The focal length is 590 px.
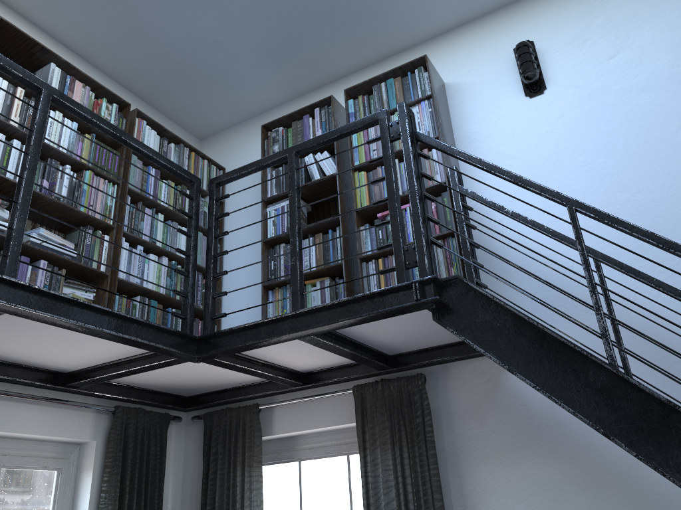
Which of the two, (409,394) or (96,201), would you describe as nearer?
(409,394)

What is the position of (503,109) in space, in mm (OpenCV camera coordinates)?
(932, -701, 3376)

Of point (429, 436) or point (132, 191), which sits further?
point (132, 191)

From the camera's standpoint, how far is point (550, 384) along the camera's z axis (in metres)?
1.91

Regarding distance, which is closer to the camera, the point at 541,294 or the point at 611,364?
the point at 611,364

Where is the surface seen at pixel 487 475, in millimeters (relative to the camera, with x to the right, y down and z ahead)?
(674, 1125, 2709)

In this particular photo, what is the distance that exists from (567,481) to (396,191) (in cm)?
146

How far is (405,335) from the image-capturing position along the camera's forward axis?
2774 millimetres

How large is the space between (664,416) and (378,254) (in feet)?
5.38

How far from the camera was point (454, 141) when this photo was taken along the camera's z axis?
3.45 m

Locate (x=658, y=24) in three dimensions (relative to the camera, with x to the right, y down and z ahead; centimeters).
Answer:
(167, -108, 308)

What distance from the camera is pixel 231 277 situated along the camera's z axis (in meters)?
3.98

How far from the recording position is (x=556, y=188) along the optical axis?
304 cm

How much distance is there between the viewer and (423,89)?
339 cm

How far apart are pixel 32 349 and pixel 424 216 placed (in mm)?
1814

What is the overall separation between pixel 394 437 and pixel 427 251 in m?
1.14

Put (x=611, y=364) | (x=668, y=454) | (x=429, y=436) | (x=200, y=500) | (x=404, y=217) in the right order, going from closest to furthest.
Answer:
(x=668, y=454)
(x=611, y=364)
(x=429, y=436)
(x=404, y=217)
(x=200, y=500)

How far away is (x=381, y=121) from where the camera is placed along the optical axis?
2.57 metres

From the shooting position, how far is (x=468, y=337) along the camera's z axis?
2.11 metres

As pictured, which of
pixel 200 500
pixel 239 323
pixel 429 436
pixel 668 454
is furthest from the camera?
pixel 239 323

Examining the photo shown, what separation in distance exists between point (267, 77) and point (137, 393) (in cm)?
222

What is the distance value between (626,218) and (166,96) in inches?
121

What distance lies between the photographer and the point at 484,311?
2.11 metres
